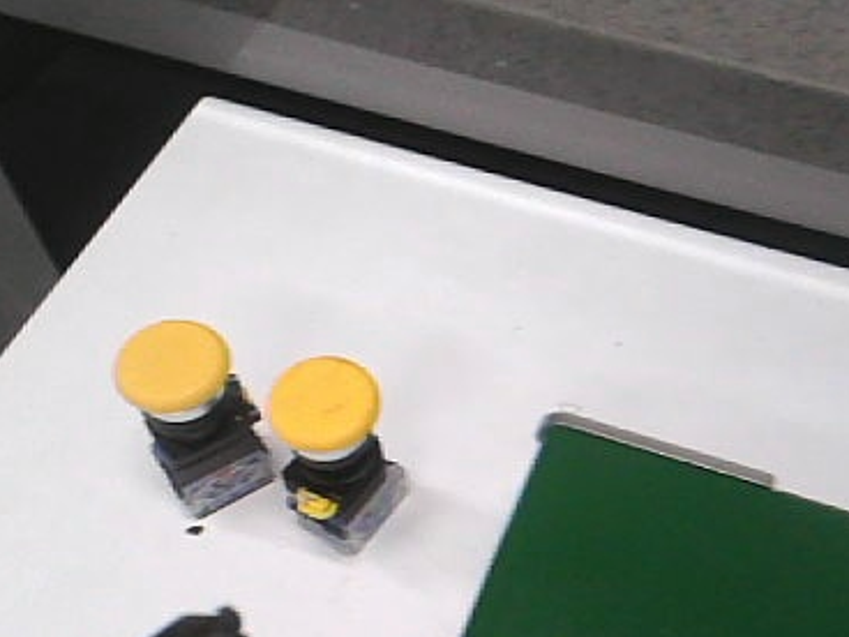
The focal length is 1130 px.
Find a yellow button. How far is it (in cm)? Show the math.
Position in the image: (176, 361)
Opposite edges: (116, 368), (229, 368)
Size in pixels = 229 - 116 = 113 px
Actual size ≈ 3.6 cm
Distance = focal length × actual size / size in pixels = 1130 × 3.6 / 113 = 36.0 cm
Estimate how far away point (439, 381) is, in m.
0.473
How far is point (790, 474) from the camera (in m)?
0.450
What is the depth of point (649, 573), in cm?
35.2
